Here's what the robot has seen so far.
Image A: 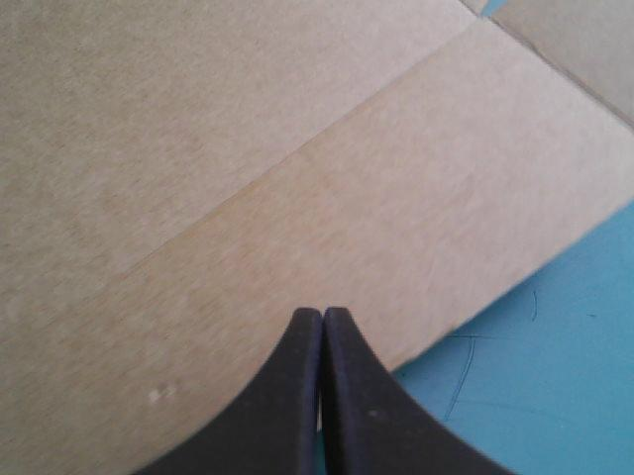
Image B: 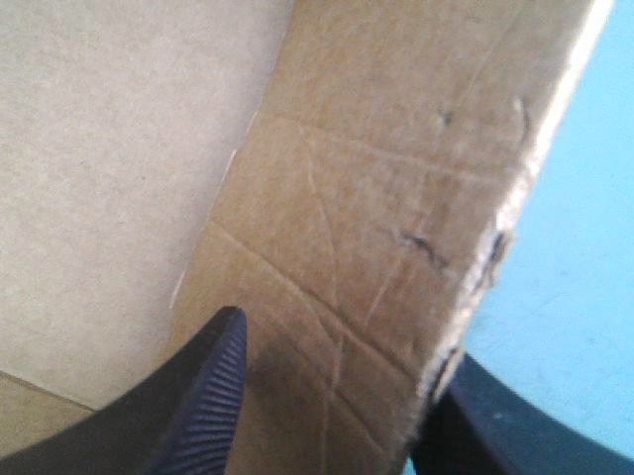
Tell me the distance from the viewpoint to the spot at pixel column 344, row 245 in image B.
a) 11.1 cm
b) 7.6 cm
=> a)
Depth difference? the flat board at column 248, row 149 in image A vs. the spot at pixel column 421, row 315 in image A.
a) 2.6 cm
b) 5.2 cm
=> b)
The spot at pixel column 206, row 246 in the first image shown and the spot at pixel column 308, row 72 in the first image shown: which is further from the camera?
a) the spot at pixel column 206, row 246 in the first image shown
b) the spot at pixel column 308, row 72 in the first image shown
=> b)
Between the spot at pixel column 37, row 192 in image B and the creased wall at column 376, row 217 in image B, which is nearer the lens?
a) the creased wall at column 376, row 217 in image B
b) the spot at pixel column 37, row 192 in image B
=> a)
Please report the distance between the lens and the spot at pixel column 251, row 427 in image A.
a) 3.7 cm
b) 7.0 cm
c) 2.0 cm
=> b)
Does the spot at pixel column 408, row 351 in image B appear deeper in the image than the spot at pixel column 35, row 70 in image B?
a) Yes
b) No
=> b)
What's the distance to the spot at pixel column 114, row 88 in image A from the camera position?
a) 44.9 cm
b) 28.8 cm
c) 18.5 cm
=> b)
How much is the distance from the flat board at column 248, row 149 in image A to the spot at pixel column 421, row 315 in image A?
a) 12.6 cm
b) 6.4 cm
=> a)
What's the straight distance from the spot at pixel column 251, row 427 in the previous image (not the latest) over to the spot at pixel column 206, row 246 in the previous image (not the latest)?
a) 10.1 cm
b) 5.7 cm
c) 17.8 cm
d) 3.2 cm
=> c)
